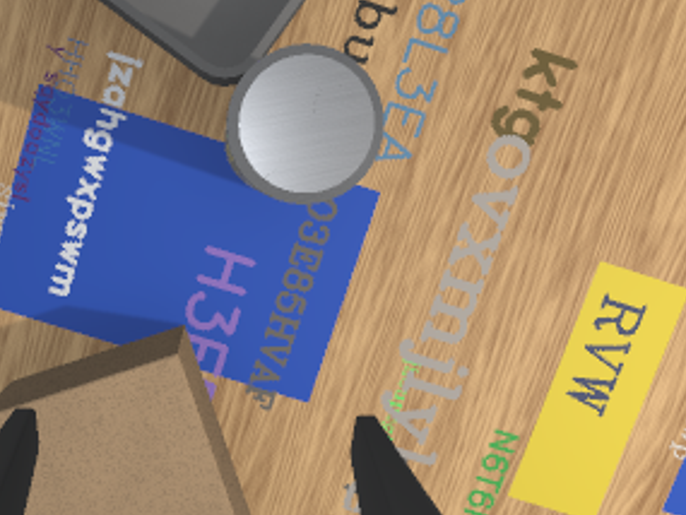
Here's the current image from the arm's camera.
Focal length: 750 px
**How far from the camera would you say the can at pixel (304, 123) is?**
About 25.1 cm.

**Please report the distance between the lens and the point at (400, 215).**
About 39.7 cm.

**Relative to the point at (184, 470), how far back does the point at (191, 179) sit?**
About 5.0 cm.

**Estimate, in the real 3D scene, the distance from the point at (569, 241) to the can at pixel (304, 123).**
About 21.0 cm.

